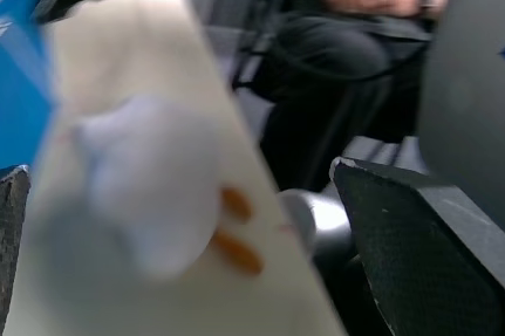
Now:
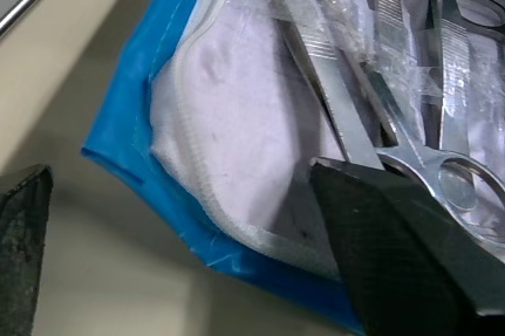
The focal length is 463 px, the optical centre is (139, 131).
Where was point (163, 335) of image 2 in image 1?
out of view
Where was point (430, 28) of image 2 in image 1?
hidden
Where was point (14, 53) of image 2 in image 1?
out of view
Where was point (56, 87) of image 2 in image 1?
out of view
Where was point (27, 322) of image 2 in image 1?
on the gripper
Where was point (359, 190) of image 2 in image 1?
on the gripper
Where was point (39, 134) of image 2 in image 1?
out of view
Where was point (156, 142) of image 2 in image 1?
out of view
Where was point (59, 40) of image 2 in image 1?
out of view
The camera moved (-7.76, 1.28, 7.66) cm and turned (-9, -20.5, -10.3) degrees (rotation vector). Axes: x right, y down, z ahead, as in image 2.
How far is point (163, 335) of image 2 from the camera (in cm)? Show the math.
Match in image 1: out of view, so can't triangulate
Estimated depth ≈ 9.1 cm
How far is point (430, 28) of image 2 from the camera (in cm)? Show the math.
Match in image 1: hidden, so can't triangulate
Estimated depth ≈ 14.9 cm
